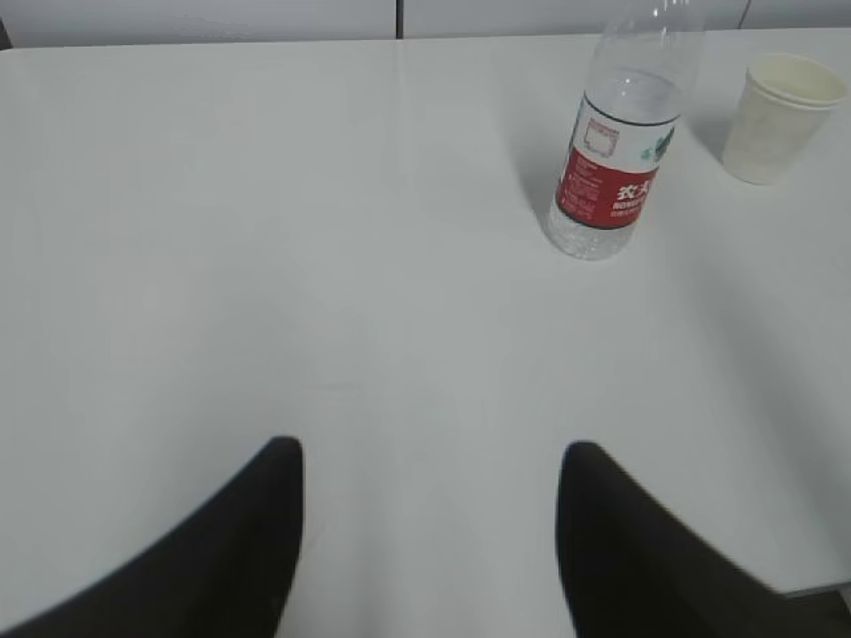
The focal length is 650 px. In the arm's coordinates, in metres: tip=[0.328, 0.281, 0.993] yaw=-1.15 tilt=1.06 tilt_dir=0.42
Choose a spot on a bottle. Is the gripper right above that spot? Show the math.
Bottle: at (614, 140)
Spot straight below the gripper: below the picture
Error right in the picture ≈ 0.120 m
Error up in the picture ≈ 0.299 m
Picture right, in the arm's axes = (cos(yaw), sin(yaw)) = (cos(-1.15), sin(-1.15)) = (0.408, -0.913)
Picture up, in the arm's axes = (-sin(yaw), cos(yaw)) = (0.913, 0.408)
Move = error right × picture right + error up × picture up = 0.120 × (0.408, -0.913) + 0.299 × (0.913, 0.408) = (0.322, 0.012) m
Target = tip + move = (0.328, 0.281) + (0.322, 0.012) = (0.650, 0.293) m
Length of the move = √(0.322² + 0.012²) = 0.322 m
Lined up (within 0.02 m)? 0.322 ≥ 0.02, so no
